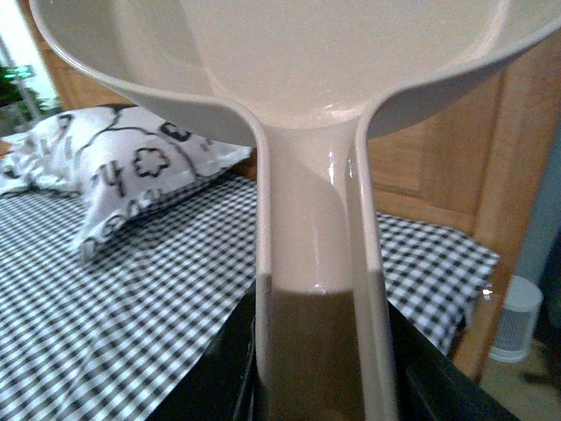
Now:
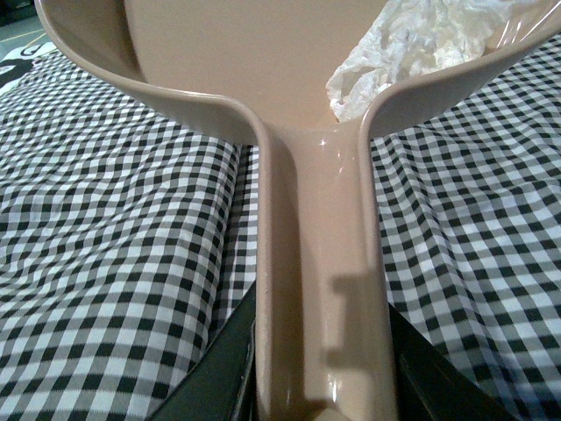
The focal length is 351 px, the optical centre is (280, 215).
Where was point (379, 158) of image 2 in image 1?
hidden
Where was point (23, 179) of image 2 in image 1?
out of view
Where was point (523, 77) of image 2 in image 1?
hidden
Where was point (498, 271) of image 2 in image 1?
hidden
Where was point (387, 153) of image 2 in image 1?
hidden
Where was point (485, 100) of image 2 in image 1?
hidden
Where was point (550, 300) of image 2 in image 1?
hidden
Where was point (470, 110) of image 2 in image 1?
hidden
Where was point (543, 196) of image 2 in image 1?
hidden
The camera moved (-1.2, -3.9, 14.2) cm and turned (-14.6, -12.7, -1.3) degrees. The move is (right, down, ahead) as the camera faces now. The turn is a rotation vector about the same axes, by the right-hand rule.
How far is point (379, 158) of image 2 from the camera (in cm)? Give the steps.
Match in image 1: hidden, so can't triangulate
Estimated depth ~ 43.3 cm
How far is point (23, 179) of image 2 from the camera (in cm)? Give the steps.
Match in image 1: out of view, so can't triangulate
Estimated depth ~ 41.7 cm
